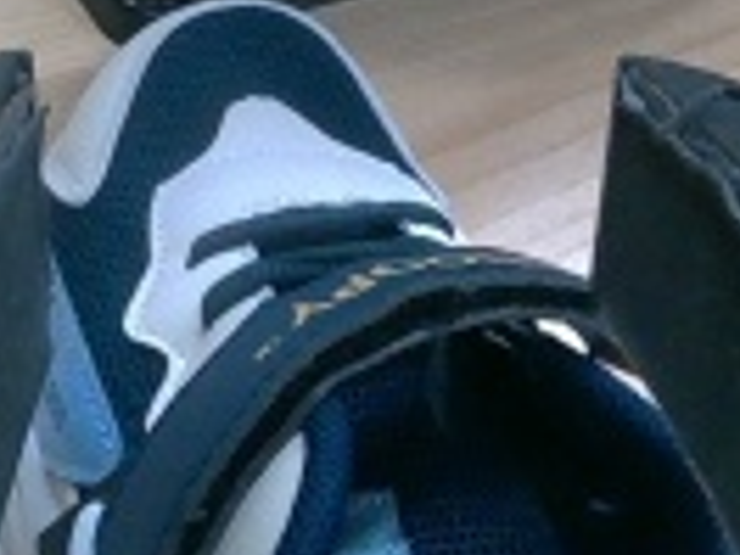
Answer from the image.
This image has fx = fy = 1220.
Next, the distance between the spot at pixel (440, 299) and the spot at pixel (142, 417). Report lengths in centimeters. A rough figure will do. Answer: 5 centimeters
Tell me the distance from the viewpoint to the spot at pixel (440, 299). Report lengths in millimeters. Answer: 148 millimeters
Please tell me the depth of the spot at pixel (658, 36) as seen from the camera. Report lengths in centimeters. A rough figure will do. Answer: 35 centimeters
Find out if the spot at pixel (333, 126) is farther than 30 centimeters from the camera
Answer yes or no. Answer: no
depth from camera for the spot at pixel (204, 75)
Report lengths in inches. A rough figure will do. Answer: 9 inches
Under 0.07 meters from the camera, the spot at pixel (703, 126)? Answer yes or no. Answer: no
